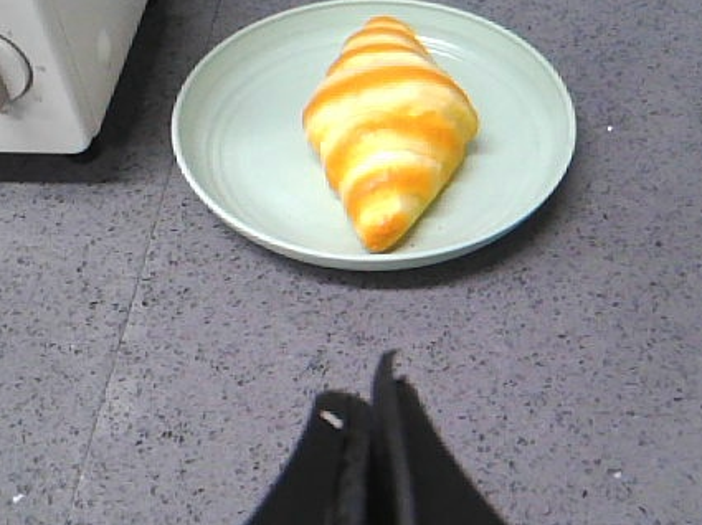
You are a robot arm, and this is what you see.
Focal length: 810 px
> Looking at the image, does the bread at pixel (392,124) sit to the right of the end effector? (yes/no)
yes
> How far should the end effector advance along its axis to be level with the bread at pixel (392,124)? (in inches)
10.3 inches
